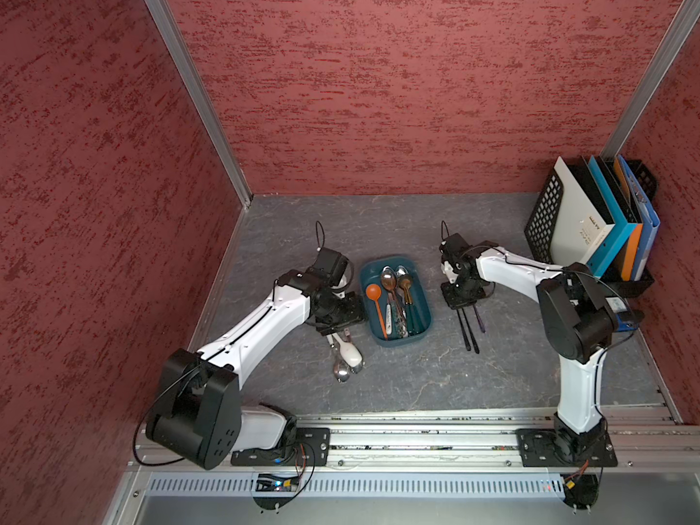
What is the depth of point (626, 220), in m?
0.763
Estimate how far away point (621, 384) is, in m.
0.845
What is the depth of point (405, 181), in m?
1.219
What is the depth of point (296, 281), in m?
0.612
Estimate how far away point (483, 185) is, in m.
1.233
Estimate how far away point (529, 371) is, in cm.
86.5
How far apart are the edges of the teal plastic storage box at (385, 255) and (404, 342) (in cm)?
23.8
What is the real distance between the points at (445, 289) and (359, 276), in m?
0.236
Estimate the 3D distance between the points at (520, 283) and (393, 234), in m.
0.570
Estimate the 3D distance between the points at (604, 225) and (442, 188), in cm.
58.1
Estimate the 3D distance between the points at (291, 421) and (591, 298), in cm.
58.1
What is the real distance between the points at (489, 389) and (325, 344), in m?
0.416
